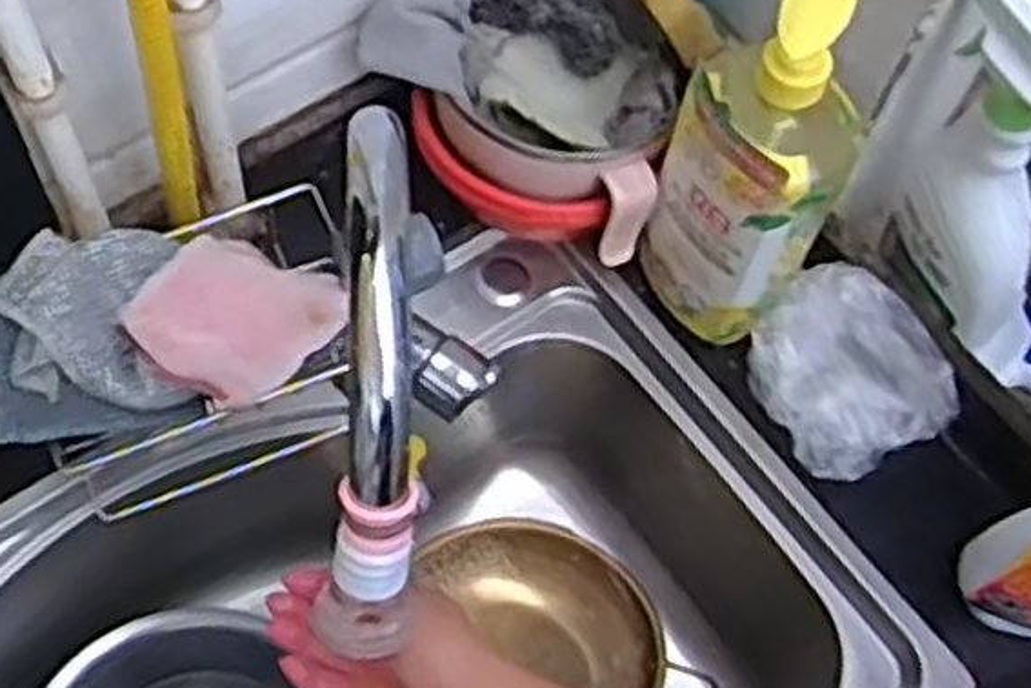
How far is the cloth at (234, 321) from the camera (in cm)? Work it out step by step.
Edges: (197, 392), (323, 272)
Actual span ≈ 8.8 cm
Span in the image = √((323 − 197)² + (392 − 272)²) = 174 px
Focal length ≈ 1270 px
Depth = focal length × actual span / span in the image = 1270 × 8.8 / 174 = 64.2 cm
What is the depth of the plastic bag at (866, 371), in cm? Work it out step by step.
Edges: (799, 272), (914, 444)
Actual span ≈ 12.9 cm
Span in the image = √((914 − 799)² + (444 − 272)²) = 207 px
Depth = focal length × actual span / span in the image = 1270 × 12.9 / 207 = 79.1 cm
